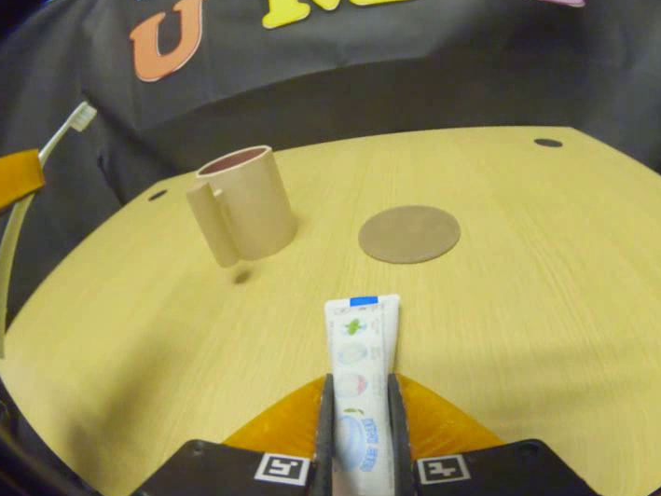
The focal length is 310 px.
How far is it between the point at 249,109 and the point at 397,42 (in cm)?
36.8

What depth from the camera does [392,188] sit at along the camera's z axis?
1.200ft

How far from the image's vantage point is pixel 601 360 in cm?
11.2

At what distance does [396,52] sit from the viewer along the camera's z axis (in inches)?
18.56

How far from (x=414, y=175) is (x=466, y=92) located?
30.9cm

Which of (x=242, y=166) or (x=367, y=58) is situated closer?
(x=242, y=166)

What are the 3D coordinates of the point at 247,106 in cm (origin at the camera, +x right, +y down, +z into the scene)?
(-20.4, -36.8, 60.6)

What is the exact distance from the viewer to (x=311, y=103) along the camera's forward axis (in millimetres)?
587

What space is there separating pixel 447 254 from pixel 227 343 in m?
0.195

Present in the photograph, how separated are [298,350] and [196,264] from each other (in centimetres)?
19.7

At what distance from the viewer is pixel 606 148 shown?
0.355 m

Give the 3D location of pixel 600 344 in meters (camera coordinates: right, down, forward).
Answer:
(0.167, 0.071, 0.120)

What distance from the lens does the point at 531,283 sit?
18.2 centimetres

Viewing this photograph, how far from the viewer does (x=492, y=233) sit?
0.801ft

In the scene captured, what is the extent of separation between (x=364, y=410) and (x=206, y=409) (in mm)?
116

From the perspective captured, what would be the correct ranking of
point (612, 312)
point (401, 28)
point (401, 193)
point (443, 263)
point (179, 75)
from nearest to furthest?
point (612, 312)
point (443, 263)
point (401, 193)
point (401, 28)
point (179, 75)

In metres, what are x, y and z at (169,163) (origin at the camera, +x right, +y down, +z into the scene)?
(-0.481, -0.275, 0.754)

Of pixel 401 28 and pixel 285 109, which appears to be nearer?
pixel 401 28

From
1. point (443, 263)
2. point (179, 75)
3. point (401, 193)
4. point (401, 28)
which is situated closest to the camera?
point (443, 263)

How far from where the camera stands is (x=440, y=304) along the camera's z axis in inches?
7.64

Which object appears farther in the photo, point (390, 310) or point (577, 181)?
point (577, 181)

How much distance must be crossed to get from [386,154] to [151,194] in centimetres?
62.9

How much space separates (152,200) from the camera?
25.11 inches
